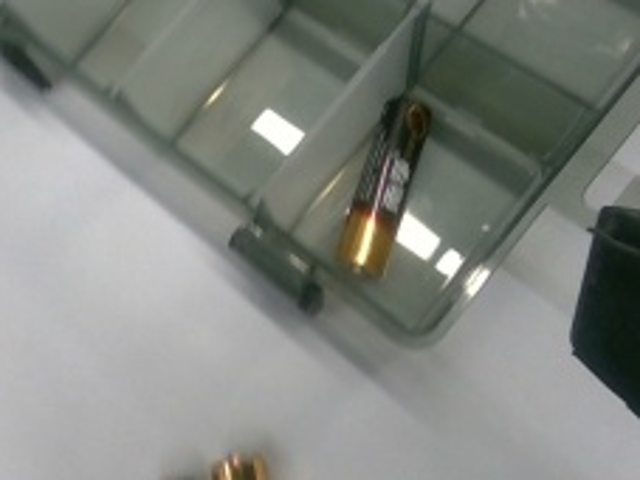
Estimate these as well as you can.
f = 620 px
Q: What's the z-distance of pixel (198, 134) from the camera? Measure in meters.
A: Its depth is about 0.19 m.
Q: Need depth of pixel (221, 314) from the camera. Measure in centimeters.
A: Close to 18 cm.
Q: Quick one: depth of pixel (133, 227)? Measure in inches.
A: About 7 in from the camera.
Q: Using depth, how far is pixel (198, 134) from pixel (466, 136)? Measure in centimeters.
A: Roughly 8 cm.
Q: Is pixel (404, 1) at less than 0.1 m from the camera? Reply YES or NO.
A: NO
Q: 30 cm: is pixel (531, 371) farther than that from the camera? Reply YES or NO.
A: NO
